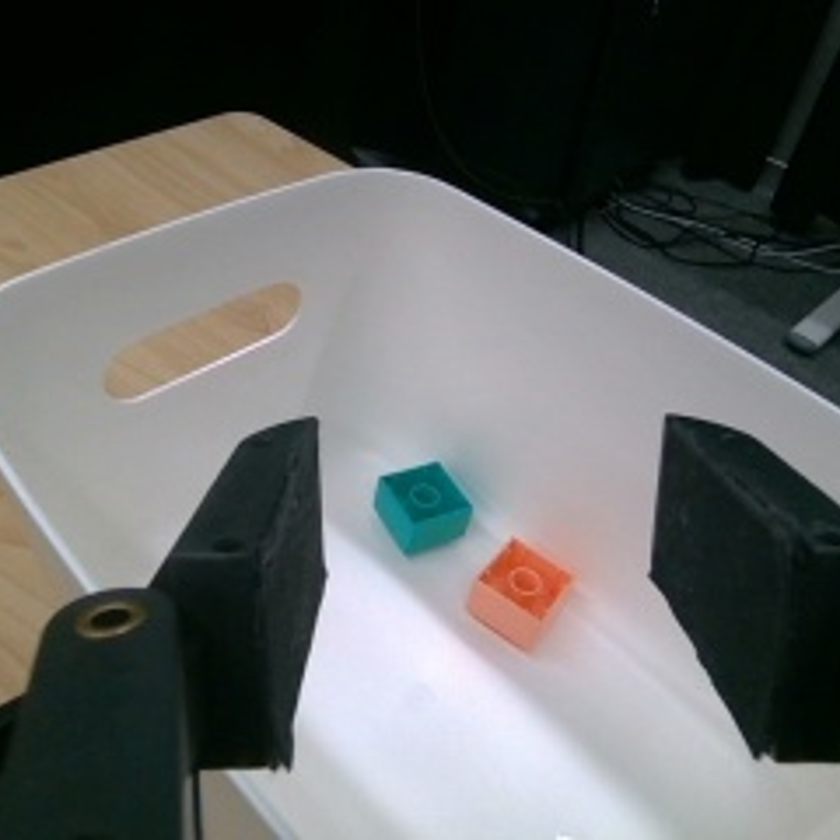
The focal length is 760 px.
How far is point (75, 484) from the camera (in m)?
0.261
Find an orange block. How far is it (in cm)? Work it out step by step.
Pixel: (523, 586)
Endpoints: (496, 627), (543, 557)
Apparent size = √((543 − 496)² + (627 − 557)²) = 84 px
Physical size ≈ 3.4 cm
Distance = focal length × physical size ÷ apparent size = 760 × 3.4 ÷ 84 = 30.8 cm
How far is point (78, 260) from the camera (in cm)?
22.3
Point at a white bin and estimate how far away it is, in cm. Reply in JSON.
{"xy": [470, 355], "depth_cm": 30.7}
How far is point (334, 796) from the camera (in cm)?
26.2
